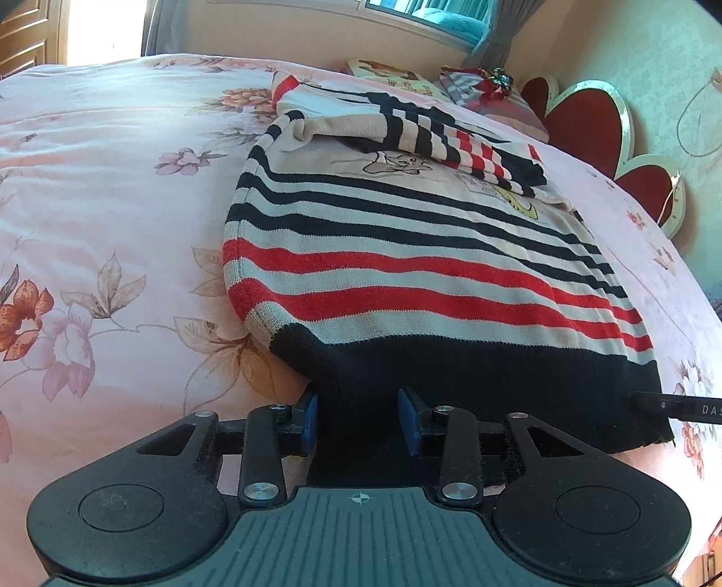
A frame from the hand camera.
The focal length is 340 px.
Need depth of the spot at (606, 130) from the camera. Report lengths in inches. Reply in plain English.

I'd say 45.9 inches.

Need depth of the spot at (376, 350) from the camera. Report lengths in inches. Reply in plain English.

I'd say 6.9 inches.

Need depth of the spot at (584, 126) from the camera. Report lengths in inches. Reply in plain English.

I'd say 51.2 inches.

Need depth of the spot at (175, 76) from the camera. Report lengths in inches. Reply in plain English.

I'd say 15.8 inches.

